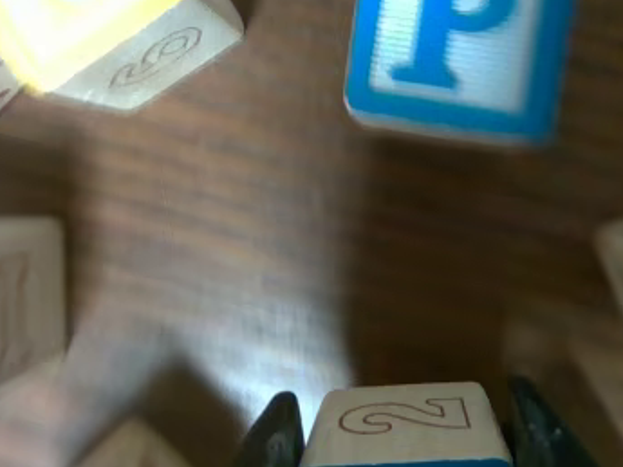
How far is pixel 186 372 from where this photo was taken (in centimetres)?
12.6

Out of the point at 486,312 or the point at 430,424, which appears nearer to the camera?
the point at 430,424

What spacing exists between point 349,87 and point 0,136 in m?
0.080

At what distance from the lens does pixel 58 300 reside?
0.415 ft

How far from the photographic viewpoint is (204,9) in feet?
0.316

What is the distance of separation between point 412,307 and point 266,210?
0.116 ft

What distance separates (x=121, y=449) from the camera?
118 millimetres

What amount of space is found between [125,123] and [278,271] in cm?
4.3

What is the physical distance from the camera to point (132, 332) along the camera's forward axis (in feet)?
0.417

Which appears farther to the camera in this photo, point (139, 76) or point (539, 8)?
point (139, 76)

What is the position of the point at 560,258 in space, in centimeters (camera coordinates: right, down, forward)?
(5.0, 0.5, 11.2)

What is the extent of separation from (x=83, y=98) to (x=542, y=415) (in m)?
0.088

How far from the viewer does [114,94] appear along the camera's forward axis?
0.108 meters

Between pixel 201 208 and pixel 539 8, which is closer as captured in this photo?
pixel 539 8

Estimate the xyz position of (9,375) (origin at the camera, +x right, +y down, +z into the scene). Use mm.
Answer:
(-54, 26, 113)

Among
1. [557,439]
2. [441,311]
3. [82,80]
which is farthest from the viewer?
[441,311]

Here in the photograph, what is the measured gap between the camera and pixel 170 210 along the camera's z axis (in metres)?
0.124

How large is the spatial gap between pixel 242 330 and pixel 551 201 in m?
0.068

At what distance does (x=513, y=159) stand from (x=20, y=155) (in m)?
0.100

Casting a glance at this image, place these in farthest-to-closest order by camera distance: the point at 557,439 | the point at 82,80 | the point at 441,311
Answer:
the point at 441,311 > the point at 82,80 > the point at 557,439

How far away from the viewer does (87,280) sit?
0.128 m

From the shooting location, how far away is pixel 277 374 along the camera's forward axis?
0.404 feet

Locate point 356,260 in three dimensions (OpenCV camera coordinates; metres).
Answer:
(0.009, 0.005, 0.118)
